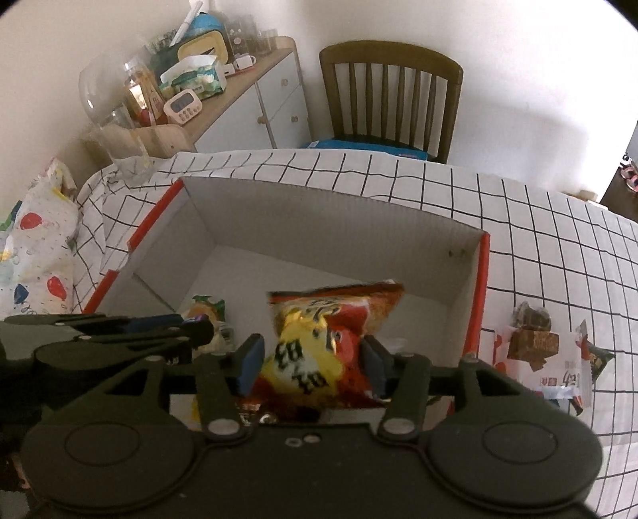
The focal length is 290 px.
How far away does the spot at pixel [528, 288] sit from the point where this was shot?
24.8 centimetres
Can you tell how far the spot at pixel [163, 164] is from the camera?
46.6 centimetres
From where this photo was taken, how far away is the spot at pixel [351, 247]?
24.7 centimetres
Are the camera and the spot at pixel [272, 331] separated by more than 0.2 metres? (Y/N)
Y
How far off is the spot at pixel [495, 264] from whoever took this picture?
26.9 centimetres
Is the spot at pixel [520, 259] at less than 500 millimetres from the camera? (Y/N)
Y
